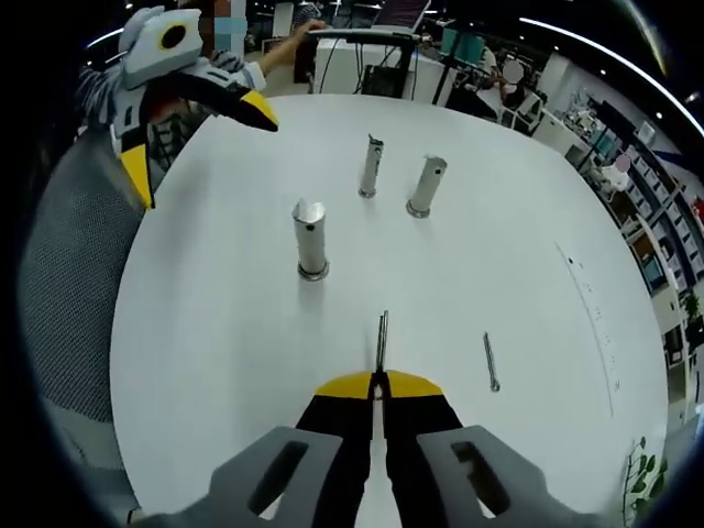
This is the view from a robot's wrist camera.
Q: Find the depth of the point at (290, 145). I need it in cm. Digits only.
A: 28
Q: Camera distance of the point at (299, 371) in cm? Digits only.
A: 14
Q: between the point at (359, 273) and the point at (352, 384) which is further from camera
A: point at (359, 273)
Q: Depth to the point at (261, 396), please. I need it in cm. Digits only.
A: 13
Q: is the point at (356, 340) further away than 34 centimetres from cam
A: no
Q: Please tell me the depth of the point at (392, 122) as seen from the camera. I need it in cm. Digits only.
A: 36
Q: Taking depth into account, what's the distance between the point at (356, 340) and the point at (261, 396) in cm? Digits only.
A: 8
